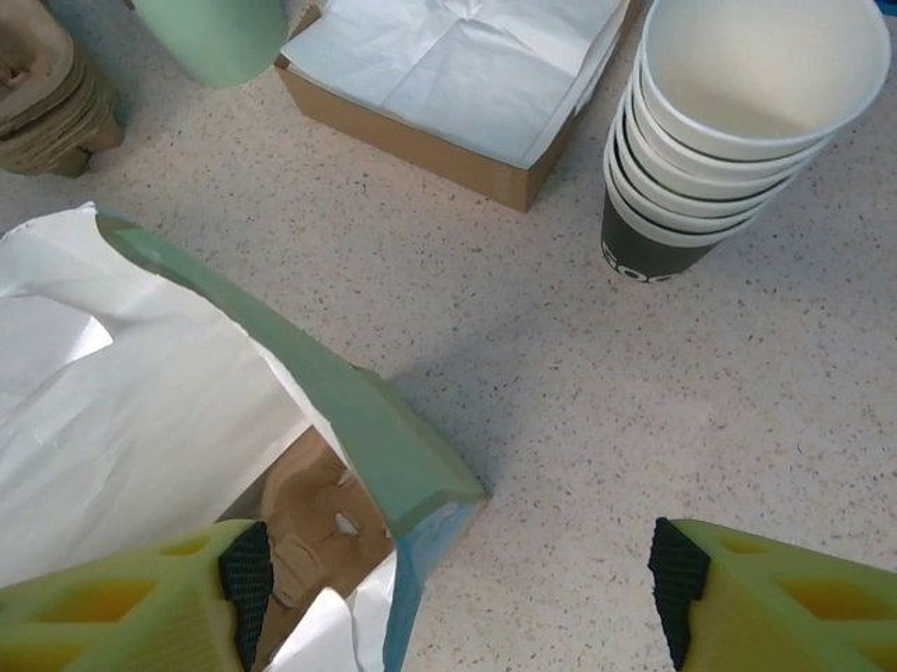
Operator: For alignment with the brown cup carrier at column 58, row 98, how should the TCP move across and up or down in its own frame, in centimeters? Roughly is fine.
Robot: left: 28 centimeters / up: 6 centimeters
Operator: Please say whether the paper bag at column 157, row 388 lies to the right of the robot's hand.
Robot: no
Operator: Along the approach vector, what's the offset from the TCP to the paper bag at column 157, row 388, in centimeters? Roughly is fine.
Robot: about 12 centimeters
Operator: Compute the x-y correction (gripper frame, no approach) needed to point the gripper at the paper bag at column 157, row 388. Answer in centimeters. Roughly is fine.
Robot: left: 12 centimeters / down: 4 centimeters
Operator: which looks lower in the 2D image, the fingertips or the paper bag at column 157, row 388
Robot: the fingertips
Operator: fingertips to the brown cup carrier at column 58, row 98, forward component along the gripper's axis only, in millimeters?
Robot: about 343 millimeters
